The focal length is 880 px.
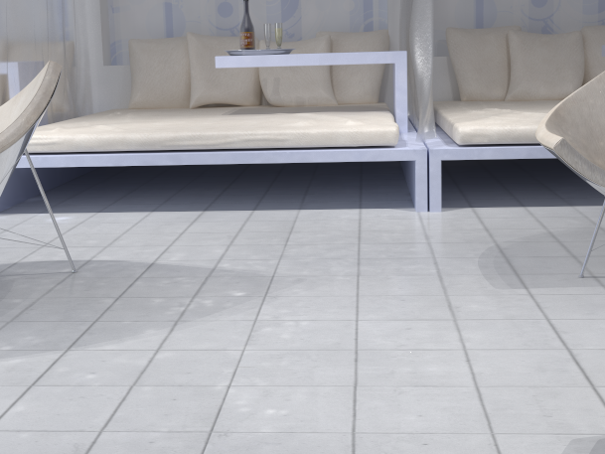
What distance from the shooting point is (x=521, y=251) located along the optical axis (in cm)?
331

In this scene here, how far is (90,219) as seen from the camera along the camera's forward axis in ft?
13.8

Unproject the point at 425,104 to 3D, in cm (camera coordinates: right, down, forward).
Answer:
(58, -57, 411)

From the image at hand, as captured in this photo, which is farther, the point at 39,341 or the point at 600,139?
the point at 600,139

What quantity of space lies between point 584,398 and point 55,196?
11.9 feet

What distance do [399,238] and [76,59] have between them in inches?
126

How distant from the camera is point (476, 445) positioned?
1.74 m

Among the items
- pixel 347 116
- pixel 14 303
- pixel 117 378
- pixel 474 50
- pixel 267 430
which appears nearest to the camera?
pixel 267 430

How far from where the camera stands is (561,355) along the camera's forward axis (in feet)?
7.28

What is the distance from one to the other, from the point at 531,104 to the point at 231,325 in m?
3.42

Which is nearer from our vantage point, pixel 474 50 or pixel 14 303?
pixel 14 303

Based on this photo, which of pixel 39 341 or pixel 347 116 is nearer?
pixel 39 341

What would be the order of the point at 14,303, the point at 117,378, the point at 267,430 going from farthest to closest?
the point at 14,303, the point at 117,378, the point at 267,430

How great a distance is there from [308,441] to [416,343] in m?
0.64

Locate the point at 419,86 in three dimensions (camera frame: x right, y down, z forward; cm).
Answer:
(55, -65, 409)

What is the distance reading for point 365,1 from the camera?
20.1 feet

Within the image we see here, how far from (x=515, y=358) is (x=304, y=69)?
3934 mm

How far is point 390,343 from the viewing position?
2.34 meters

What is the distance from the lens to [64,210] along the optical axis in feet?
14.7

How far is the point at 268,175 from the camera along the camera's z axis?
5513 millimetres

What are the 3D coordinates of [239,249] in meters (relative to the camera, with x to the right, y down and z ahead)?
(-0.25, 0.09, 3.47)

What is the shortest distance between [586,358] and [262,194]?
280 cm

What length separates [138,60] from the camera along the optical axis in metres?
6.02
